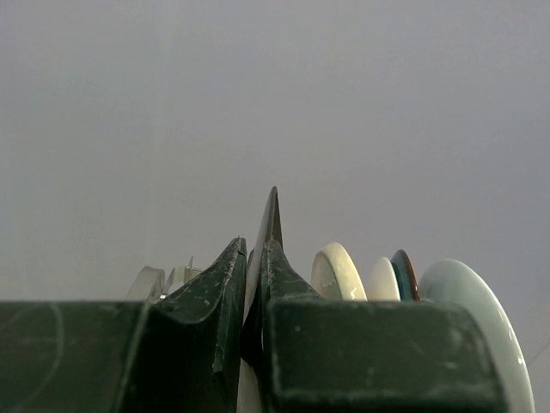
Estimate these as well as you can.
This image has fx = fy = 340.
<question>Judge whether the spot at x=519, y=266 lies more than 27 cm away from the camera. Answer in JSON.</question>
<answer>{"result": true}</answer>
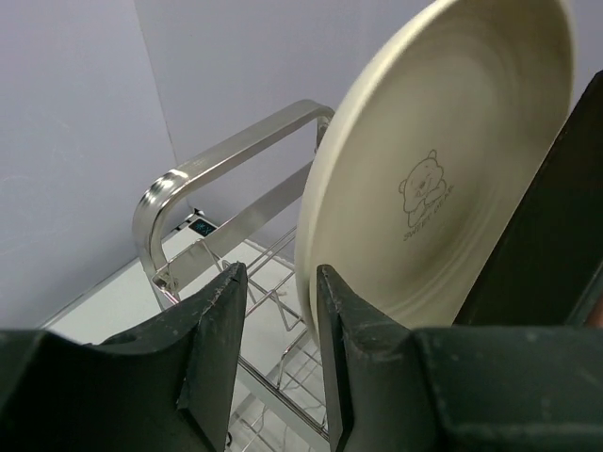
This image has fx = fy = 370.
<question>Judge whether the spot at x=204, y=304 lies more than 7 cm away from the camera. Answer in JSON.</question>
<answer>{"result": true}</answer>
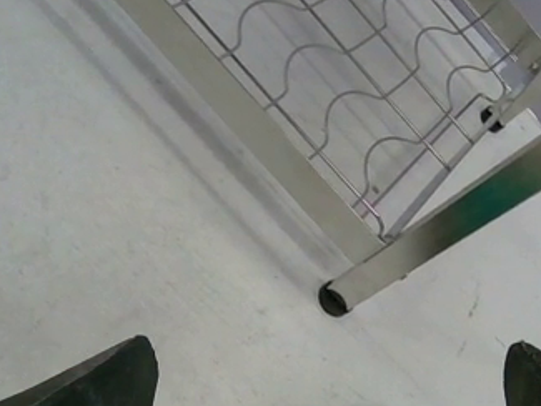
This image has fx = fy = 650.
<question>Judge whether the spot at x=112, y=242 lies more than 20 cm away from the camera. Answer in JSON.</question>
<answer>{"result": true}</answer>
